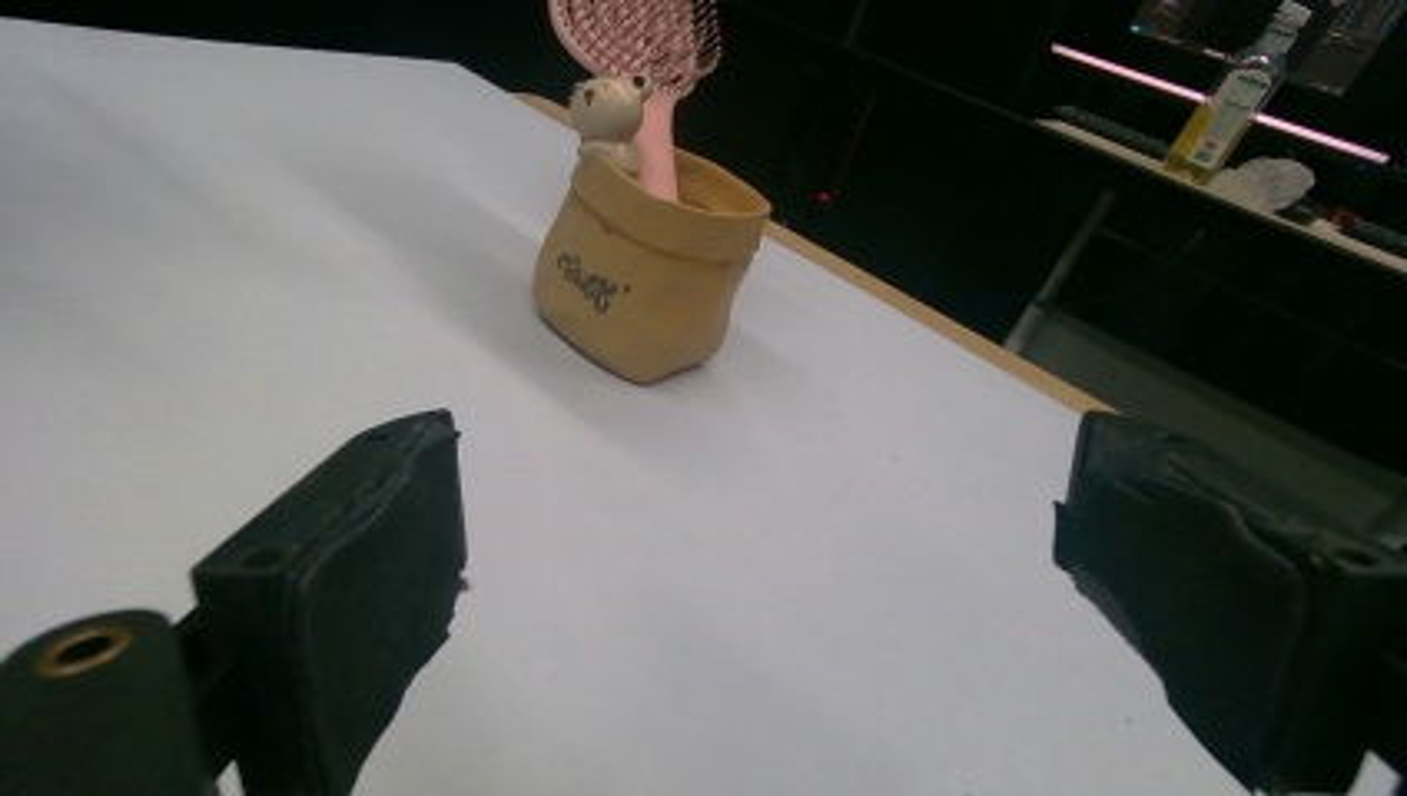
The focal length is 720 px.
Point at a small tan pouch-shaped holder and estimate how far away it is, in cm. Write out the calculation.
Position in the image: (642, 257)
Edge pixels: (556, 221), (733, 299)
Apparent size = √((733 - 556)² + (299 - 221)²) = 193 px
Physical size ≈ 7.6 cm
Distance = focal length × physical size / apparent size = 720 × 7.6 / 193 = 28.4 cm
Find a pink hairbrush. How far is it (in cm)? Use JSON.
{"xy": [628, 38], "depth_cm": 29.8}
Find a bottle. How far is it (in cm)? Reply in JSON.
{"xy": [1252, 74], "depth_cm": 103.1}
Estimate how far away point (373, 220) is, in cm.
34.2
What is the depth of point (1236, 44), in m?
1.31
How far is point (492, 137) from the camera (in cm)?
49.6
